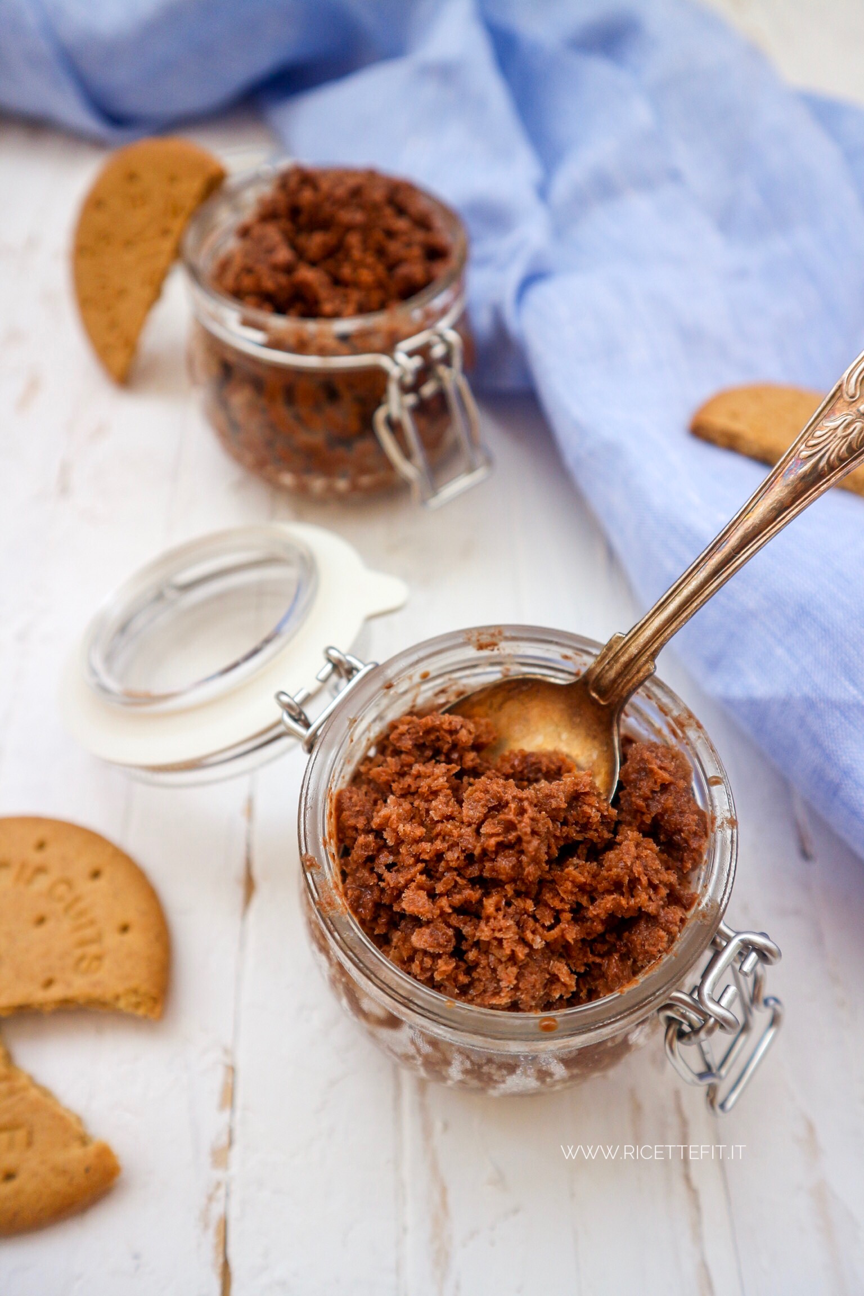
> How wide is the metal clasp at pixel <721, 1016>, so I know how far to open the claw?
0.8 inches
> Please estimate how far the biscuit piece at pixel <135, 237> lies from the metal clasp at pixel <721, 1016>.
10.4 inches
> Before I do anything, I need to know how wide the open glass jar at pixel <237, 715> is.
2.9 inches
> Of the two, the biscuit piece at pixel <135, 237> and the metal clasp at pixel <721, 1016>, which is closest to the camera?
The metal clasp
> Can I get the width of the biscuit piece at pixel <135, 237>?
1.1 inches
